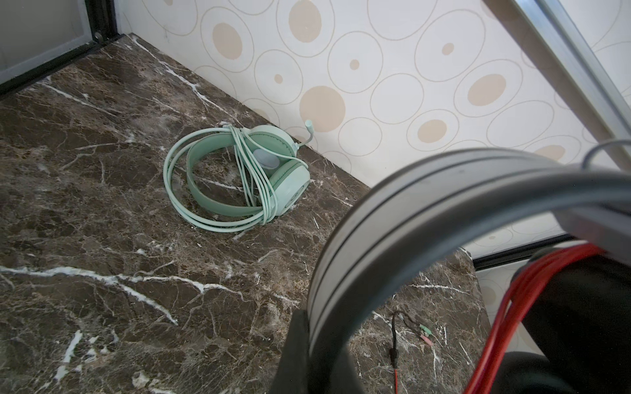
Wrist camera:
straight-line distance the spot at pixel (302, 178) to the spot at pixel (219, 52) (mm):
306
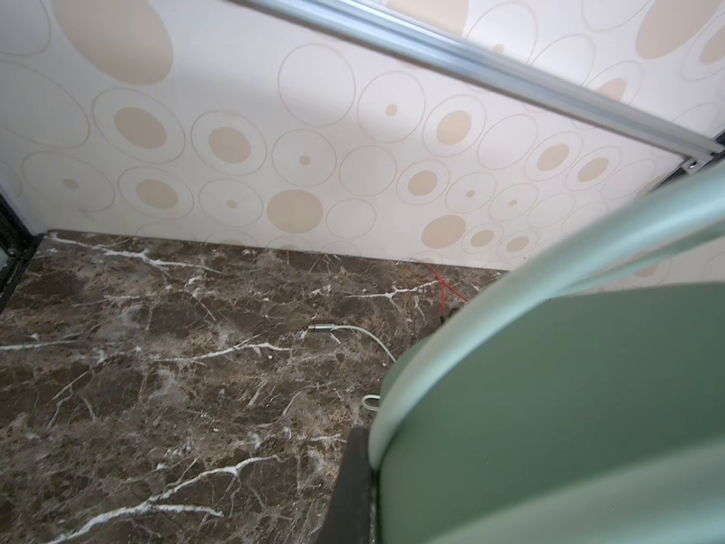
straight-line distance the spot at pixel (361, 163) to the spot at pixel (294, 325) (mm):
297
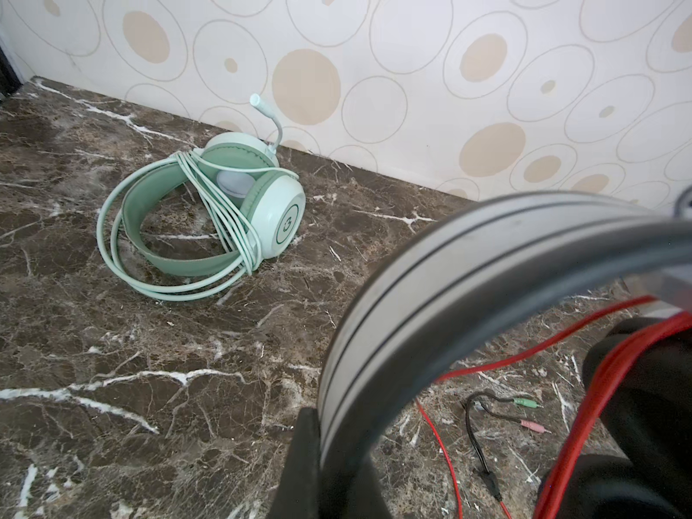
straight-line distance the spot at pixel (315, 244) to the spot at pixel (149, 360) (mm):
239
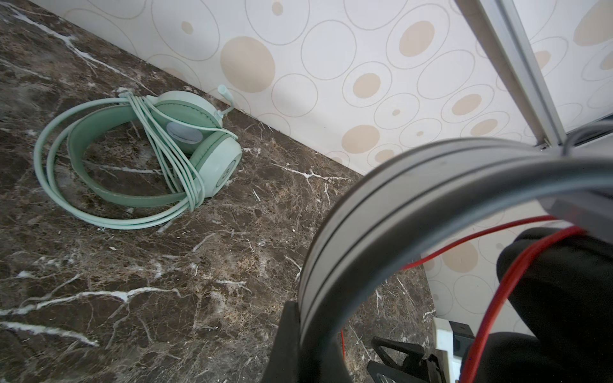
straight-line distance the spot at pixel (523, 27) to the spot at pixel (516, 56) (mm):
53
